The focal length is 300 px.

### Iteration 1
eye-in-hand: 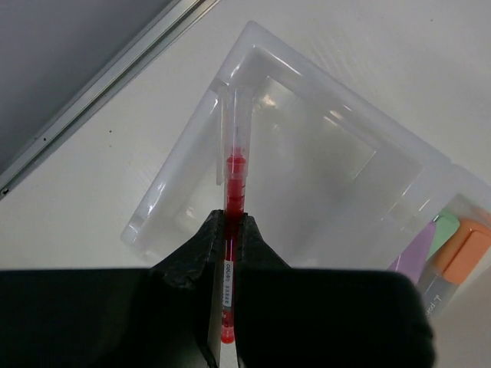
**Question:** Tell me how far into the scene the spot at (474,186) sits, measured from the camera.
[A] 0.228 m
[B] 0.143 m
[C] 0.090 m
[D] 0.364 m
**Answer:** [B] 0.143 m

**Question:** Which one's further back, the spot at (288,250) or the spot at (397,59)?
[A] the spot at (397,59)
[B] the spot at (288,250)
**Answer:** [B] the spot at (288,250)


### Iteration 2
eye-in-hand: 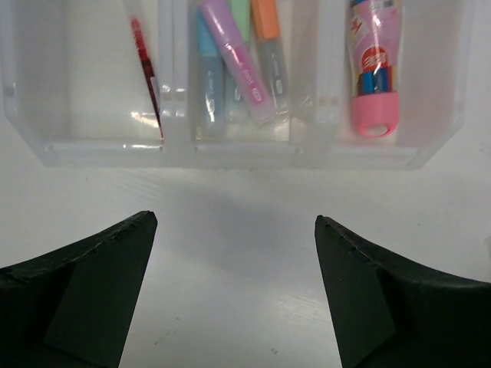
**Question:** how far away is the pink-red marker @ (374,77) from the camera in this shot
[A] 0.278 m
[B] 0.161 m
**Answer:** [A] 0.278 m

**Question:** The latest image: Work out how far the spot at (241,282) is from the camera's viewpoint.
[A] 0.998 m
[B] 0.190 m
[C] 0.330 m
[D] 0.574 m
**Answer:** [C] 0.330 m

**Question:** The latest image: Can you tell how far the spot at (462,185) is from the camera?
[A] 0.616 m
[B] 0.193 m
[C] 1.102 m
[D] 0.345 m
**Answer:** [D] 0.345 m

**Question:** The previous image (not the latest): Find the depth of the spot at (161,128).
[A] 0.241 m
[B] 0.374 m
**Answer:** [A] 0.241 m

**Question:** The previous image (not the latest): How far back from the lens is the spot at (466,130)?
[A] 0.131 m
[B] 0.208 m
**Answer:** [B] 0.208 m

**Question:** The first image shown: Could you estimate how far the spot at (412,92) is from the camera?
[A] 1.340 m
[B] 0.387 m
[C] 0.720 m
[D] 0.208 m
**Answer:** [D] 0.208 m

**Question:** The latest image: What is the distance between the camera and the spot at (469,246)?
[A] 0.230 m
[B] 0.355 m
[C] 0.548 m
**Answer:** [B] 0.355 m

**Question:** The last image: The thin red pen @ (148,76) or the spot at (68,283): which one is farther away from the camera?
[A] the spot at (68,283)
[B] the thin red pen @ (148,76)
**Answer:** [B] the thin red pen @ (148,76)

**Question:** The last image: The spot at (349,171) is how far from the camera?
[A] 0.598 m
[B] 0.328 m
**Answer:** [B] 0.328 m

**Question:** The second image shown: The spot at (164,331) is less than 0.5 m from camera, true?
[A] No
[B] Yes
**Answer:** [B] Yes

